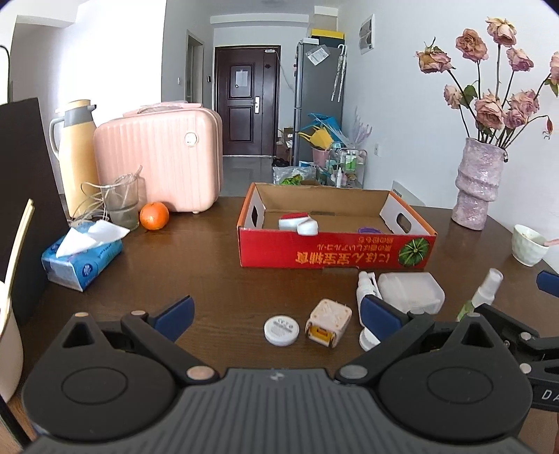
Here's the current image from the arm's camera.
Distance (the dark wooden table at column 196, row 265, the green spray bottle at column 484, row 292): 0.396 m
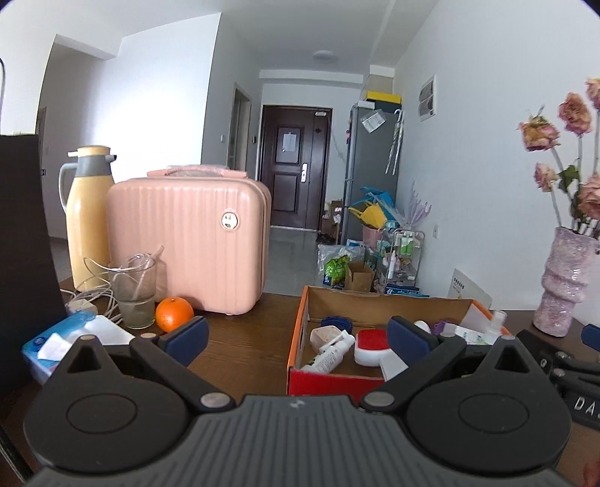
Distance (the yellow thermos at column 88, row 209, point column 94, row 94): 3.313 m
